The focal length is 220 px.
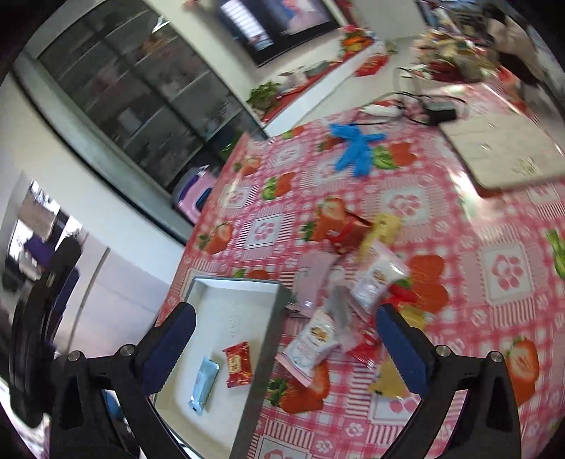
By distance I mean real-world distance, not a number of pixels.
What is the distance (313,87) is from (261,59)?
60.6 centimetres

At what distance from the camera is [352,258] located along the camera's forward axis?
0.28 meters

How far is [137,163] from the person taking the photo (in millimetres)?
1199

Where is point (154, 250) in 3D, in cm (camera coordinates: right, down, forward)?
(-77.7, 5.5, 114.1)

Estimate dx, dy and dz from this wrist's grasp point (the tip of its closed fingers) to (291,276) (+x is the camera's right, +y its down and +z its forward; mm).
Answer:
(8, 16, 189)

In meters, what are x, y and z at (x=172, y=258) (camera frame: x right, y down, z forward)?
(-0.695, 0.104, 1.230)

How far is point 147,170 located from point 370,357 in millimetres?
1630

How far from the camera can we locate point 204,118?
1.38m

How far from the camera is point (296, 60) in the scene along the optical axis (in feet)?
5.96

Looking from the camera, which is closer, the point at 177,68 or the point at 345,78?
the point at 177,68

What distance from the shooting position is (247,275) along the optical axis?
14.52 inches

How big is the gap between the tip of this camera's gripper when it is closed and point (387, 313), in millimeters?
60

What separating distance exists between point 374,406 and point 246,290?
10.10 inches

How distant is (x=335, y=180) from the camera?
377mm

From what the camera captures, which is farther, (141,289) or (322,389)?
(141,289)

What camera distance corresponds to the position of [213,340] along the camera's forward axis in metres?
0.32

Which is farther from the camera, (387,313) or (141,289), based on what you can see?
(141,289)

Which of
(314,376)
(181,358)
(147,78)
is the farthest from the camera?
(147,78)

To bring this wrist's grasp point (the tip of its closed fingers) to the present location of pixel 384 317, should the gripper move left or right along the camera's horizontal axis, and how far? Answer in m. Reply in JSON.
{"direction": "right", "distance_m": 0.049}

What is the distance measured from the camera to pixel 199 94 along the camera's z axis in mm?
1265

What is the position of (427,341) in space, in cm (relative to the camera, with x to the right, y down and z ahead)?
(5.8, 4.1, 6.8)

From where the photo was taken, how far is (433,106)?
0.963 ft

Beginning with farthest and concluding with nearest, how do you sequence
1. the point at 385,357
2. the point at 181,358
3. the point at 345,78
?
the point at 345,78, the point at 181,358, the point at 385,357

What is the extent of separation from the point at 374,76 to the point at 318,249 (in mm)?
2632

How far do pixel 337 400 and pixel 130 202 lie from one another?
1.27 m

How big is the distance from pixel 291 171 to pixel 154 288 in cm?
131.7

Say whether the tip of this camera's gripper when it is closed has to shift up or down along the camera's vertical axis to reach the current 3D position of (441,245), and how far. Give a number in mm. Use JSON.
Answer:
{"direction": "up", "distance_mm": 32}
